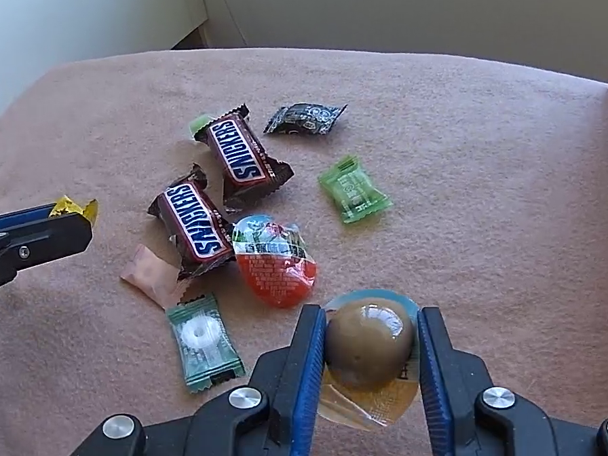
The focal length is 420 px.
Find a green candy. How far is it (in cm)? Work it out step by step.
Position in the image: (353, 191)
Opposite edges: (334, 204), (371, 179)
Size in the image = √((371 - 334)² + (204 - 179)²) = 45 px
Actual size ≈ 2.3 cm
Distance from the camera = focal length · actual size / size in the image = 420 · 2.3 / 45 = 21.5 cm
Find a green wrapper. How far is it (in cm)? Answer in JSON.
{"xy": [201, 343], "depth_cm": 16.6}
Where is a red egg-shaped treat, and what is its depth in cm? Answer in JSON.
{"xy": [275, 262], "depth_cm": 17.9}
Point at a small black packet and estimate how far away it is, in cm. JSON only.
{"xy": [305, 117], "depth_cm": 25.5}
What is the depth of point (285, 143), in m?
0.26
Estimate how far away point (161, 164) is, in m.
0.26
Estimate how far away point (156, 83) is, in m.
0.33
